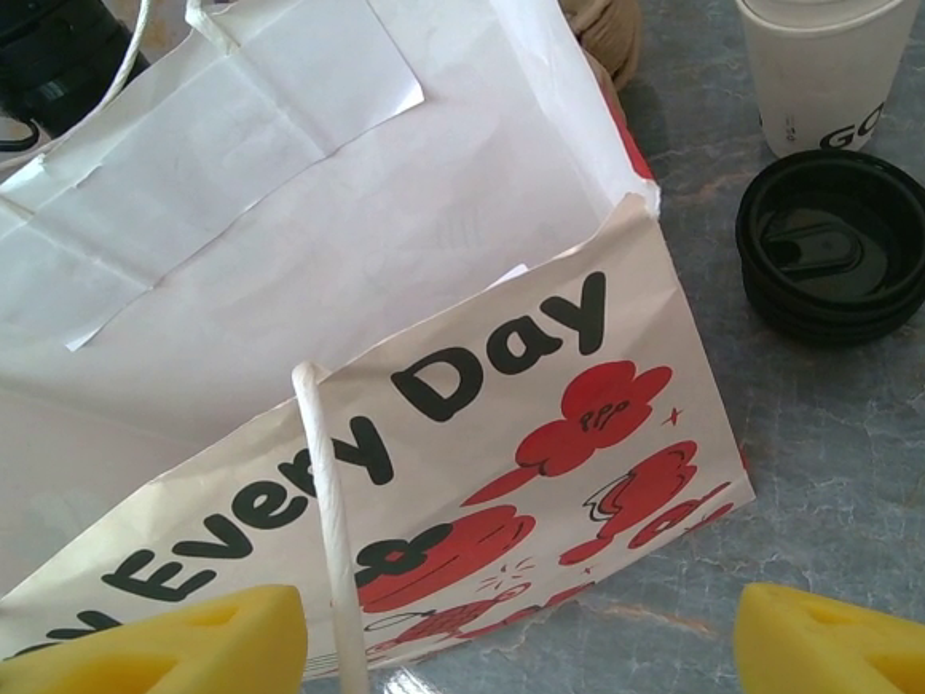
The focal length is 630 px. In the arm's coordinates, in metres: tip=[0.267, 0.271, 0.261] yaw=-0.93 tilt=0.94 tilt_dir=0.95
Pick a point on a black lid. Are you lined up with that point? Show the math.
Black lid: at (841, 235)
Where the gripper would land if lowered straight down: (710, 641)
Gap right in the image ≈ 0.090 m
Gap up in the image ≈ 0.180 m
Image right, in the arm's axes = (cos(yaw), sin(yaw)) = (cos(-0.93), sin(-0.93)) = (0.598, -0.802)
Image up, in the arm's axes = (-sin(yaw), cos(yaw)) = (0.802, 0.598)
Move = gap right × image right + gap up × image up = 0.090 × (0.598, -0.802) + 0.180 × (0.802, 0.598) = (0.198, 0.035) m
Goal = tip + move = (0.267, 0.271) + (0.198, 0.035) = (0.465, 0.306) m
Distance to move = √(0.198² + 0.035²) = 0.201 m
Lined up (within 0.02 m)? 0.201 ≥ 0.02, so no
